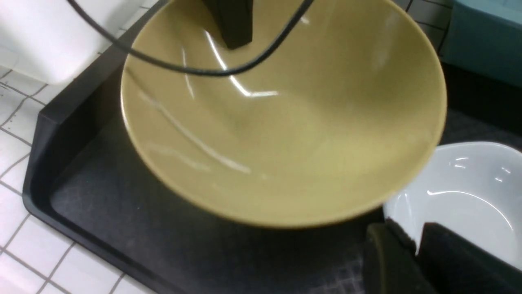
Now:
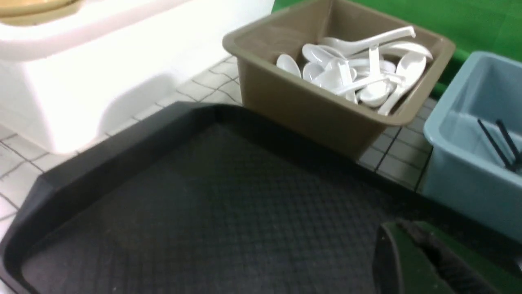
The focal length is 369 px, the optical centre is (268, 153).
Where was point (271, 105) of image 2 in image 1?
out of view
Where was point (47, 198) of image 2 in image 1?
[52, 133]
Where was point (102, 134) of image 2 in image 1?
[93, 52]
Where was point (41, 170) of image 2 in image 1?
[44, 104]
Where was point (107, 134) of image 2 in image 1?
[98, 52]
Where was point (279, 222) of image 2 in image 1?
hidden
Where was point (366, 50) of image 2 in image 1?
out of view
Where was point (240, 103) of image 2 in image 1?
out of view
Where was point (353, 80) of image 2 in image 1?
out of view
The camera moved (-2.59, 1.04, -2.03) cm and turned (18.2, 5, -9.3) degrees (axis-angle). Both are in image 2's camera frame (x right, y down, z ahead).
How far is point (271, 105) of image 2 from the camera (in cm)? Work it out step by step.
Same point in image 1: out of view, so can't triangulate
Depth ≈ 46.8 cm
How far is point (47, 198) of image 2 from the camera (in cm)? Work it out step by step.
Same point in image 1: (52, 133)
Lens distortion: small
Corrected for the turn = (52, 133) rotated by (-18.2, -5, 9.3) degrees = (-2, 213)
Shift in x = -2 − 47 = -49 px
Pixels from centre = -2 − 268 = -270 px
Depth = (focal length × move right − pixels from centre × move ahead) ÷ shift = (369 × (-2.59) − (-270) × (-2.03)) ÷ (-49) = (-955.71 − 548.1) ÷ (-49) = -1503.81 ÷ (-49) = 30.7 cm
